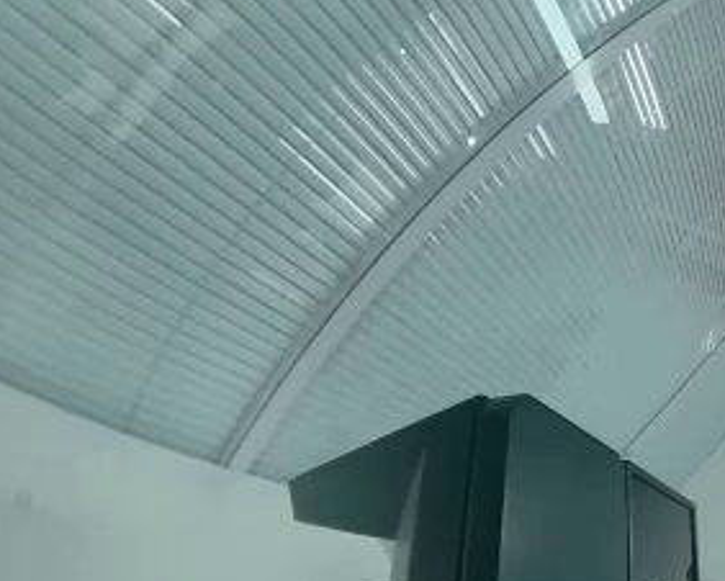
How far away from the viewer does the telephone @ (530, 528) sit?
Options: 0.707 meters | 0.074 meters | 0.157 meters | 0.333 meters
0.074 meters
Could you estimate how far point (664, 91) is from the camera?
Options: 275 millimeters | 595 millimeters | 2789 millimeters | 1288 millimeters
595 millimeters
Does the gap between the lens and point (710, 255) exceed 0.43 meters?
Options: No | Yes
Yes
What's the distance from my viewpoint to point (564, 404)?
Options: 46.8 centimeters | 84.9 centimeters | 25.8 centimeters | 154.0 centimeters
84.9 centimeters
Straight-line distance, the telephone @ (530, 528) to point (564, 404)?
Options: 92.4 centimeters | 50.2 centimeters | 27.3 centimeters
92.4 centimeters
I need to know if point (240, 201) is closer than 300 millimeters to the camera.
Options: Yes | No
No
